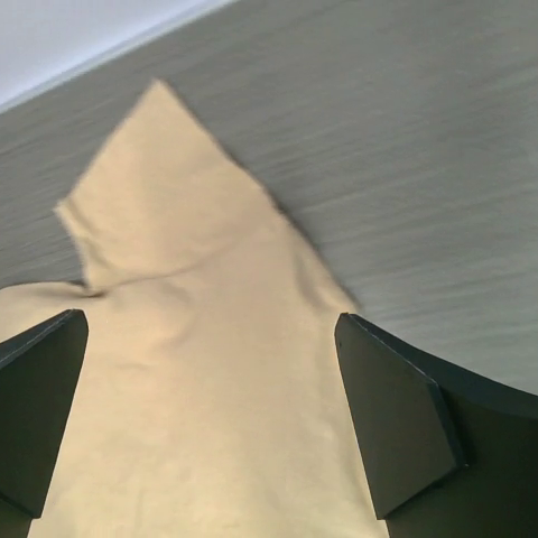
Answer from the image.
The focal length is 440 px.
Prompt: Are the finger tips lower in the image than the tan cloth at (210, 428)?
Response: no

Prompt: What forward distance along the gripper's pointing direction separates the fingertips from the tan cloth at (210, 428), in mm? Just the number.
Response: 67

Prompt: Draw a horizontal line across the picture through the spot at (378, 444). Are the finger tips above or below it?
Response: above

